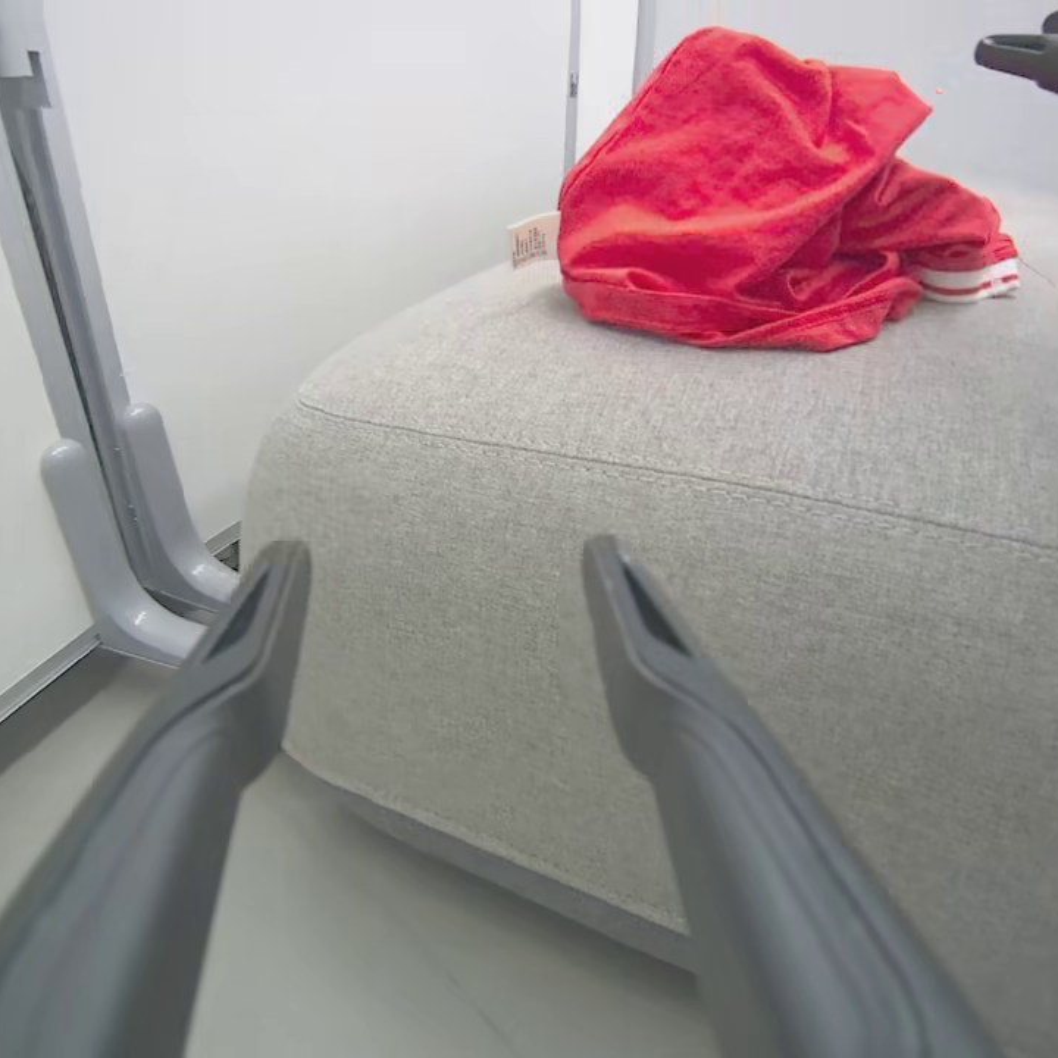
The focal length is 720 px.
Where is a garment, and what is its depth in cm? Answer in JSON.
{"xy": [756, 237], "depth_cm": 30.2}
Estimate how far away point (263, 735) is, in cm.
9.1
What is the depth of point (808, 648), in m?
0.252
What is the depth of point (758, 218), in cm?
30.5
